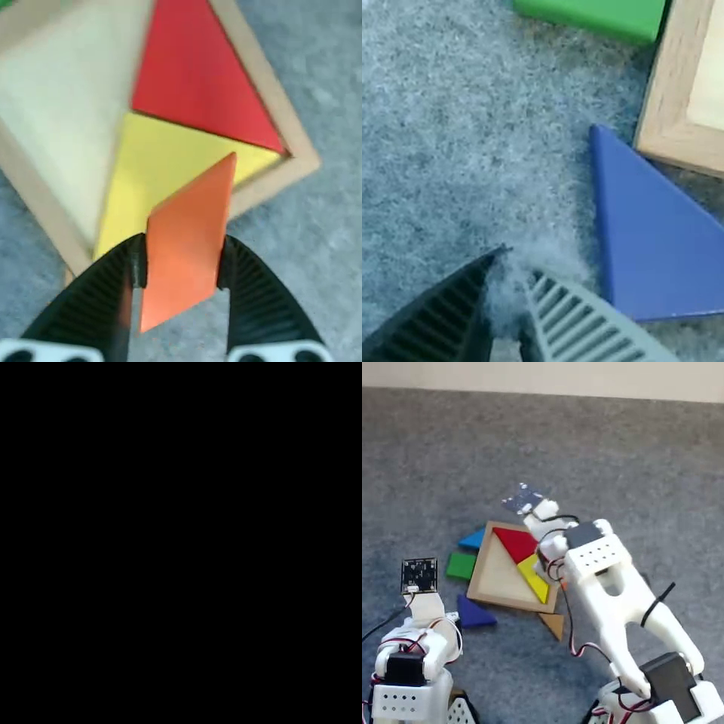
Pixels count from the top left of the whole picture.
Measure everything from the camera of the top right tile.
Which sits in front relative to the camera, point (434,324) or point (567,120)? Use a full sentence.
Comparing point (434,324) and point (567,120), the smaller distance from the camera belongs to point (434,324).
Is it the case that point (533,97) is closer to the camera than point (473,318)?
No.
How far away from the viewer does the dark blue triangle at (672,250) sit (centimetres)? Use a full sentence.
From the look of it, the dark blue triangle at (672,250) is 12.5 cm from the camera.
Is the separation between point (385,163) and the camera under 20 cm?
Yes.
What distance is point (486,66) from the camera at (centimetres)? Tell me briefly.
The distance from the camera to point (486,66) is 13.7 cm.
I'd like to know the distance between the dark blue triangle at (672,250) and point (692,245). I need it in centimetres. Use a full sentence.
The vector from the dark blue triangle at (672,250) to point (692,245) has a length of 0.5 cm.
